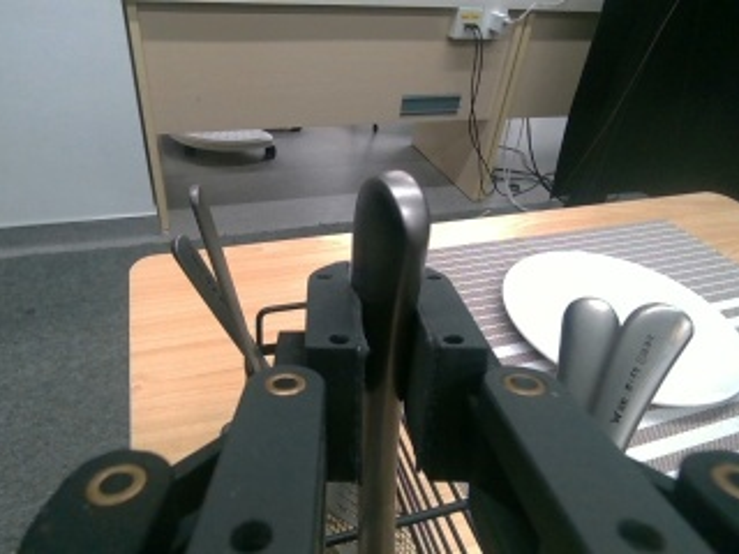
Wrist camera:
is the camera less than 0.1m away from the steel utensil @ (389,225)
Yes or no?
yes
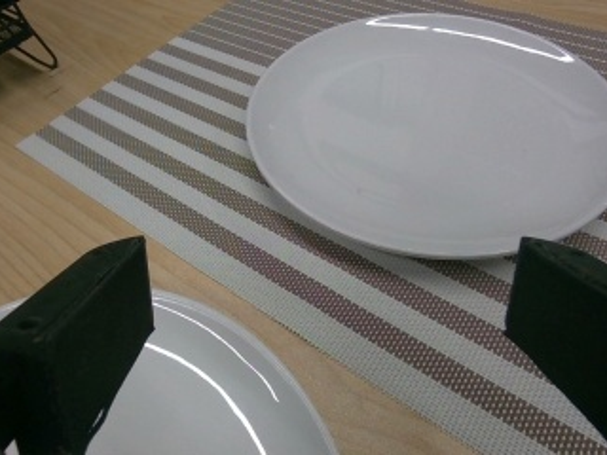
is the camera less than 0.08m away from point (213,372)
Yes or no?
no
